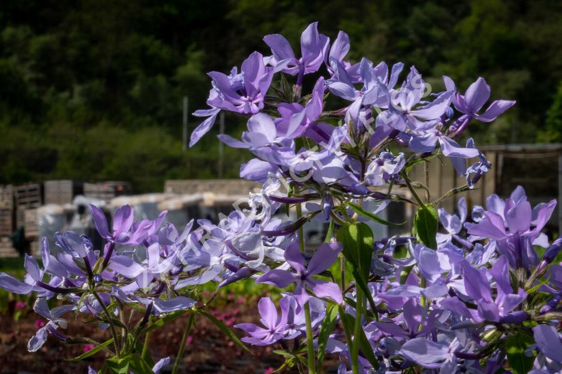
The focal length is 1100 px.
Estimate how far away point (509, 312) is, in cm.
35.5
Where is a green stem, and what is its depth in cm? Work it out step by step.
Location: (110, 323)
Edge pixels: (94, 290), (120, 355)
Size in pixels = sqrt((120 - 94)^2 + (355 - 290)^2) = 70 px
Actual size: about 2.6 cm
Distance = focal length * actual size / size in pixels = 1100 * 2.6 / 70 = 40.9 cm
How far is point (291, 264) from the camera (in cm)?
36.7
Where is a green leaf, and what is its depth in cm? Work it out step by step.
Location: (326, 332)
Edge pixels: (318, 369), (333, 305)
Size in pixels = sqrt((333 - 318)^2 + (369 - 305)^2) = 66 px
Actual size: about 2.3 cm
Distance = focal length * actual size / size in pixels = 1100 * 2.3 / 66 = 38.3 cm
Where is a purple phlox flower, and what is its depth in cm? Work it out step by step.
Location: (235, 93)
Edge pixels: (189, 140), (266, 67)
Size in pixels = sqrt((266 - 189)^2 + (140 - 67)^2) = 106 px
Actual size: about 3.6 cm
Distance = focal length * actual size / size in pixels = 1100 * 3.6 / 106 = 37.4 cm
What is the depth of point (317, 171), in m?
0.351
